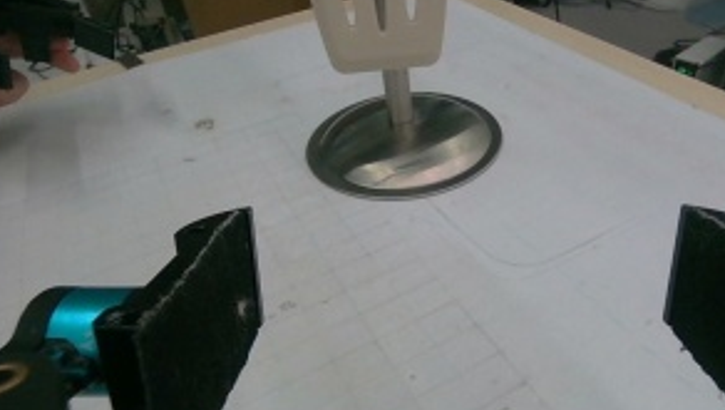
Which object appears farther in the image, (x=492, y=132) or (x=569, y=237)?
(x=492, y=132)

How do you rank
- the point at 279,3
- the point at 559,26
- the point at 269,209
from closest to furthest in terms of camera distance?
the point at 269,209 < the point at 559,26 < the point at 279,3

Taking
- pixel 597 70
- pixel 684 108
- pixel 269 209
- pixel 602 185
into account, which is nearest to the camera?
pixel 602 185

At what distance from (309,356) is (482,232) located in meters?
0.125

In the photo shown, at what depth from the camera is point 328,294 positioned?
297 mm

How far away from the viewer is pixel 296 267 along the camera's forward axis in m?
0.319

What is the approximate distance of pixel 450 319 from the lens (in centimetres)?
27.0

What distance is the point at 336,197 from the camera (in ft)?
1.201

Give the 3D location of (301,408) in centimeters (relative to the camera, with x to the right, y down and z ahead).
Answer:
(-2.7, 9.2, 24.3)

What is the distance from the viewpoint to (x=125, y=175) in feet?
1.404

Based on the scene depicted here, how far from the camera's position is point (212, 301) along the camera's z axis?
84 mm

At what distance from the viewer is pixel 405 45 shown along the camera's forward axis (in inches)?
13.78

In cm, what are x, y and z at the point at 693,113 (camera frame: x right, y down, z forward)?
(24.9, -6.9, 38.6)

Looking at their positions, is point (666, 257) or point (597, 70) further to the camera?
point (597, 70)

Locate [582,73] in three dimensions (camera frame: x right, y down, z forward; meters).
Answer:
(0.192, -0.115, 0.460)

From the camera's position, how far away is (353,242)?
0.328 meters

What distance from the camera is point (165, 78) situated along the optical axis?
0.572 meters

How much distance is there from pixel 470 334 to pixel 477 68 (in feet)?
1.006

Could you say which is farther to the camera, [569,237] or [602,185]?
[602,185]

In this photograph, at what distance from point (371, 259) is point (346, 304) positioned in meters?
0.035

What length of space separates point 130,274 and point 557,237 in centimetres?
25.4

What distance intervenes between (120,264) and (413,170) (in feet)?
0.640
